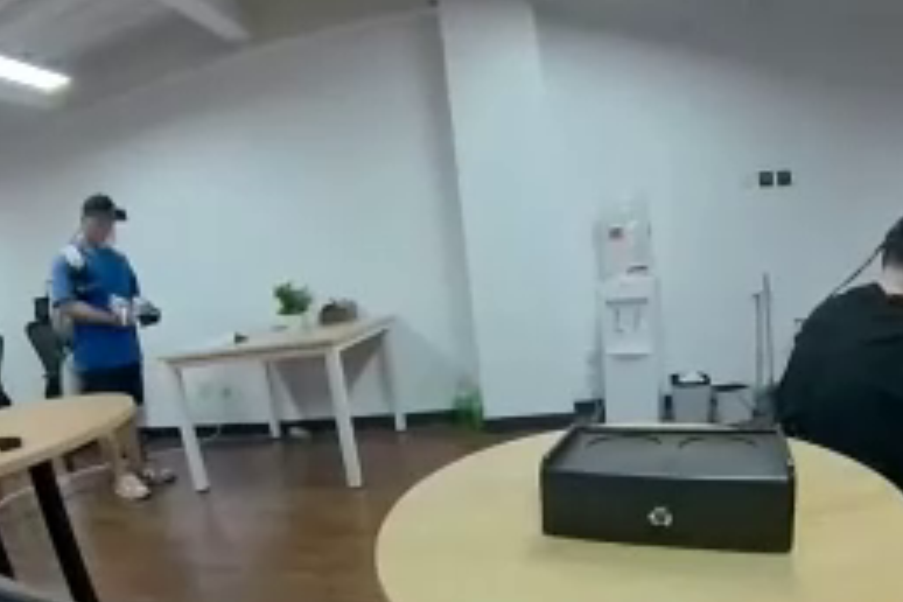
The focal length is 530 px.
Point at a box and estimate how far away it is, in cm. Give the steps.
Location: (670, 491)
Endpoints: (540, 483), (795, 492)
Apparent size = sqrt((795 - 540)^2 + (492 - 483)^2) = 255 px
Real size: about 24.1 cm
Distance from the camera = focal length * real size / apparent size = 530 * 24.1 / 255 = 50.1 cm
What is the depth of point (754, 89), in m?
2.707
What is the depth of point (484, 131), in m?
2.841
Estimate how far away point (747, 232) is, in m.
2.876
